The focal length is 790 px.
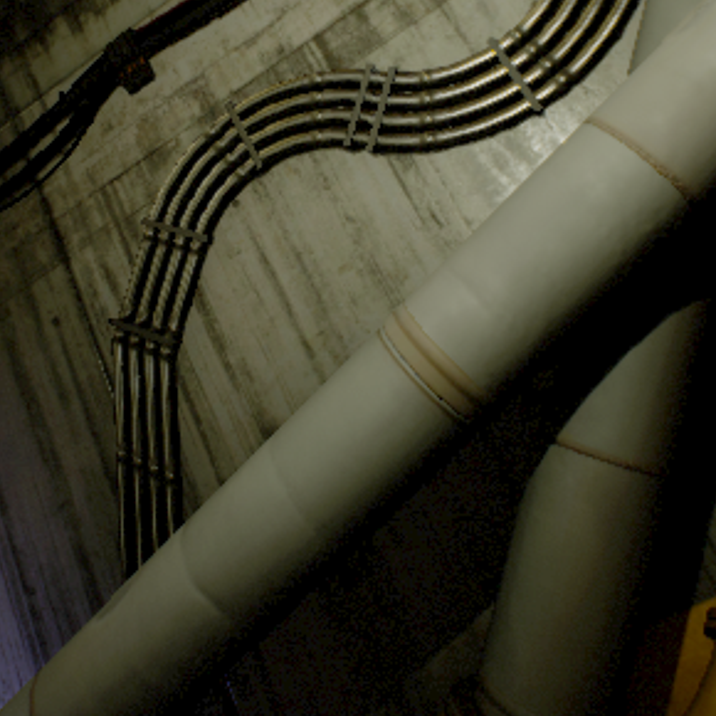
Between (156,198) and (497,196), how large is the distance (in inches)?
75.9

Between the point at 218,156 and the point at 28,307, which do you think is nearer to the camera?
the point at 218,156

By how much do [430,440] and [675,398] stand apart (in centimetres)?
92

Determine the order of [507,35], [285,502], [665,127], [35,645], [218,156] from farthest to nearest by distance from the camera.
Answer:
[35,645], [218,156], [507,35], [285,502], [665,127]

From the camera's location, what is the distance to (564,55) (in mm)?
3703

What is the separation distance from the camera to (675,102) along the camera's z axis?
249 cm

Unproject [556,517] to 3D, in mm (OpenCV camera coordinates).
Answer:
(693, 525, 3108)

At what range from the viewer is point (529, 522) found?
3202 millimetres

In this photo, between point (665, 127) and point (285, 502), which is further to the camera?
point (285, 502)

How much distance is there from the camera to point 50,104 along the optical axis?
4.76 m

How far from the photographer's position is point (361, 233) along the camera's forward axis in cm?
410

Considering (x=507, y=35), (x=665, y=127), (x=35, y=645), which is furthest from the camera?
(x=35, y=645)

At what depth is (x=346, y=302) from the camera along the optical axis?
412 cm

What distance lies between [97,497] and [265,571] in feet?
6.53

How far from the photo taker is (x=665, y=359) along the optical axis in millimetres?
3002

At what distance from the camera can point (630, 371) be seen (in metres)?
3.01

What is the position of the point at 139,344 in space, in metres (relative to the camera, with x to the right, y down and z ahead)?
(-1.25, -0.11, 4.44)

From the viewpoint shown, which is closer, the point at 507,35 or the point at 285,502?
the point at 285,502

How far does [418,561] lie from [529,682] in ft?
3.12

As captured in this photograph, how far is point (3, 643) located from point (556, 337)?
3.75 meters

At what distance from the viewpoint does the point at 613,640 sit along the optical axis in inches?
122

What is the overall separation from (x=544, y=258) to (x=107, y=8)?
11.7 ft

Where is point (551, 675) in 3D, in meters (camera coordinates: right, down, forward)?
(0.64, 1.04, 3.10)
